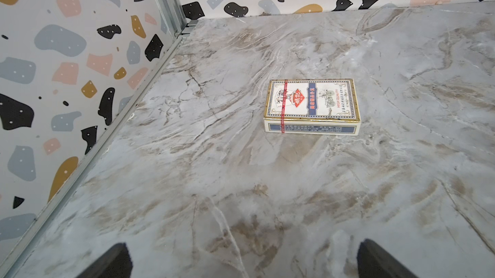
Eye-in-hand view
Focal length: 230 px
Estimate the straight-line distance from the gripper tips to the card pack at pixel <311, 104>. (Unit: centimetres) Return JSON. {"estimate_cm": 16.1}
